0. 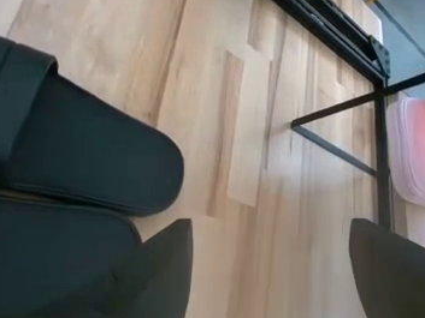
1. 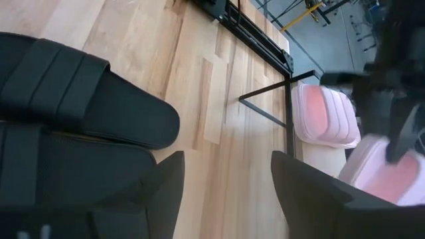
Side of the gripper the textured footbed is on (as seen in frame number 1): left
